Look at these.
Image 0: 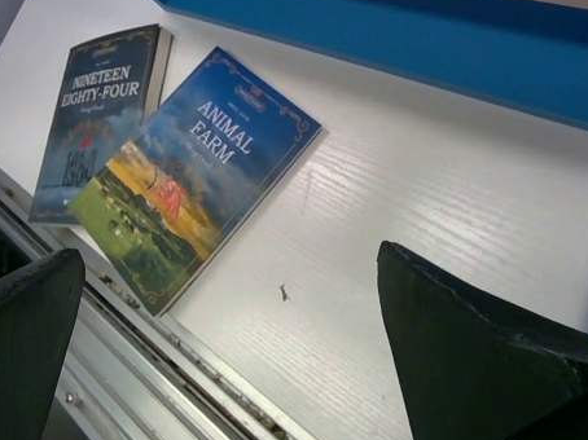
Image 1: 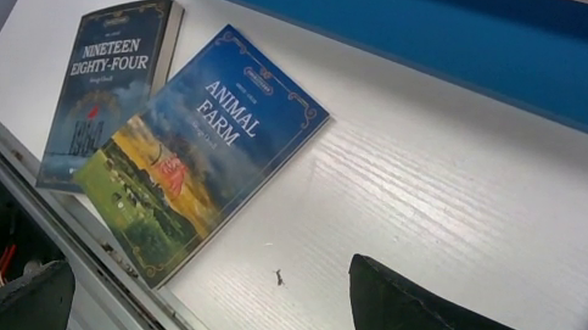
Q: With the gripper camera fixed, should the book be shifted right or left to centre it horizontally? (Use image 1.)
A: right
